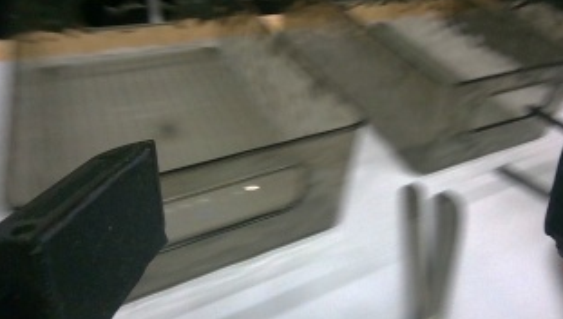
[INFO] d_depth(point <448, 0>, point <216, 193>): 20.0 cm
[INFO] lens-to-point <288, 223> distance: 21.5 cm
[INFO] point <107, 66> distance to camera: 37.0 cm
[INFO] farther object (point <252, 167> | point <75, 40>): point <75, 40>
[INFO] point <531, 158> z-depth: 30.2 cm
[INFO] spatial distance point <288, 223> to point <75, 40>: 27.3 cm
